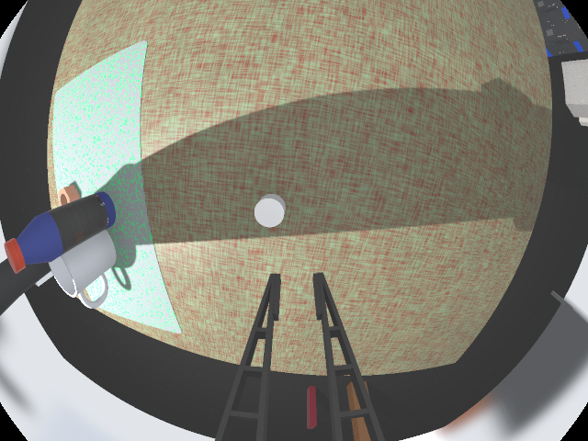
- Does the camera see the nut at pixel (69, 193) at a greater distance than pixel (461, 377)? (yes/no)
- No.
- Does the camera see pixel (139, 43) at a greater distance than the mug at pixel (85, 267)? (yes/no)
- No.
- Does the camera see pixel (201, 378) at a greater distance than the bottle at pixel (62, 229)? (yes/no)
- Yes.
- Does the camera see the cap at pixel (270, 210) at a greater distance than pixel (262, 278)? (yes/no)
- No.
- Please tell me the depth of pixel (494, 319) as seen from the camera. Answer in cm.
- 110.2 centimeters.
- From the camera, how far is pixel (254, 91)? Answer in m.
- 0.166 meters.
